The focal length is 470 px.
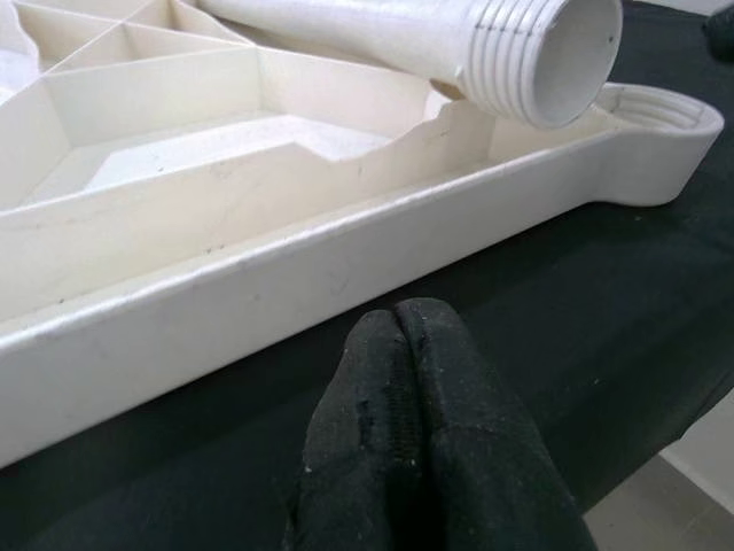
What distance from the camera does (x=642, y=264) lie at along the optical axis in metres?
0.170

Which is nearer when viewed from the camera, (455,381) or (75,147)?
(455,381)

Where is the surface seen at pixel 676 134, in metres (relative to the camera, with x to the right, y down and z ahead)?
(0.112, -0.053, 0.172)

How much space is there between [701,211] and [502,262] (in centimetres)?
10.1

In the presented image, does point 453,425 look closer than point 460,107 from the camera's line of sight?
Yes

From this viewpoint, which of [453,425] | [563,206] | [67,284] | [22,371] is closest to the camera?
[453,425]

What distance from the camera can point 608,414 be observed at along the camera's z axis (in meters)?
0.128

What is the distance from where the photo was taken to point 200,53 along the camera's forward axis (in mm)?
222

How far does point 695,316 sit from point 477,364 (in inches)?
4.82

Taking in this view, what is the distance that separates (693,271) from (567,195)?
5.2 cm

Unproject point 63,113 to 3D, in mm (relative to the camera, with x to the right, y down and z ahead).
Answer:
(-135, -72, 204)

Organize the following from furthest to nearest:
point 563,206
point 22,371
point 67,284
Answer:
point 563,206 → point 67,284 → point 22,371

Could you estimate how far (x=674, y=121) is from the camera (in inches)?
7.49

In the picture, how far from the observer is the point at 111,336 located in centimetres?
9.9

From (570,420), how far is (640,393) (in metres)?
0.027

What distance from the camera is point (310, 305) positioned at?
131 millimetres

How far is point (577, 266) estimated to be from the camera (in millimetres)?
167

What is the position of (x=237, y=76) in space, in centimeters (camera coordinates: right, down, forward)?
(-6.7, -10.1, 23.4)

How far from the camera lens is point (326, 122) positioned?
0.786 ft

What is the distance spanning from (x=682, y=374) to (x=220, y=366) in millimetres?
137

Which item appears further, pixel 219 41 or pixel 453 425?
pixel 219 41

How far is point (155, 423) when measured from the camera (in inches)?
4.55

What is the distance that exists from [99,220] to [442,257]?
0.103 m
